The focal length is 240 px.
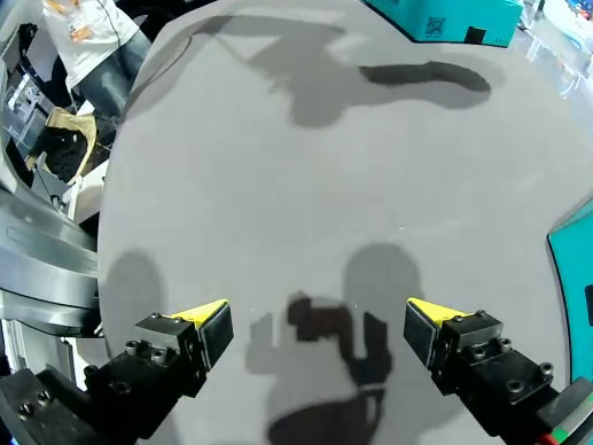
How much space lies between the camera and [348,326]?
8.10 inches

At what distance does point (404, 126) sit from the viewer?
26.3cm

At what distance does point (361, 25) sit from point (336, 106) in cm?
26.5

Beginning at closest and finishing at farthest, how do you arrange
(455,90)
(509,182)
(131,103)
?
(509,182)
(455,90)
(131,103)

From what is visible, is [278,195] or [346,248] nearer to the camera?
[346,248]

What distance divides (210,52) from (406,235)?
1.689 ft

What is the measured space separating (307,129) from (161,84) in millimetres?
372

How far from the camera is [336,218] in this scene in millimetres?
241

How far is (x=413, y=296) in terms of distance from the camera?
0.20 metres

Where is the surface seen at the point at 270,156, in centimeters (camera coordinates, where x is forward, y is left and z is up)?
(28.0, 3.2, 7.8)

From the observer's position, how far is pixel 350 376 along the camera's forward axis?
189 millimetres

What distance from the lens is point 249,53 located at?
372 millimetres

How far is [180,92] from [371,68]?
33.6 cm

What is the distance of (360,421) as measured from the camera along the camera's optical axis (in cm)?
17.0

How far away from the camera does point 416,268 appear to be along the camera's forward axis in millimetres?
210

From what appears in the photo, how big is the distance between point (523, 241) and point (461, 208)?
9.7 centimetres

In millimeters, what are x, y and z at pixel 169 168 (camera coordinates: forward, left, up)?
(306, 182, 75)

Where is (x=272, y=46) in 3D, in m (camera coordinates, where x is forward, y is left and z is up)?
(0.369, 0.053, 0.329)

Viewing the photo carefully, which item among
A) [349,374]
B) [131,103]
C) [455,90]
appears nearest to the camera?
[349,374]

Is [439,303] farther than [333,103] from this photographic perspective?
No

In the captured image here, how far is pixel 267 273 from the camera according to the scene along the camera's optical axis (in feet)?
0.77

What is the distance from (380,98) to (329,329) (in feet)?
0.95

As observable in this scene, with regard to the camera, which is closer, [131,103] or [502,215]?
[502,215]
